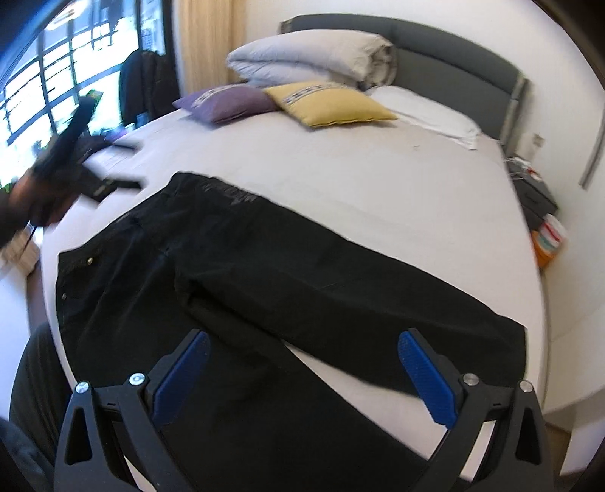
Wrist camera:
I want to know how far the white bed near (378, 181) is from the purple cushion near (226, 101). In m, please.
0.645 meters

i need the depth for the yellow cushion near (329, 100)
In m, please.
0.644 meters

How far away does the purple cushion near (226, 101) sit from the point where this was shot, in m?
0.671 meters

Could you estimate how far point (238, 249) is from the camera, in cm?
31.1 centimeters

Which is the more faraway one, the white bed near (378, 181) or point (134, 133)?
point (134, 133)

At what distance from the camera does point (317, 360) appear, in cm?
22.4 centimeters

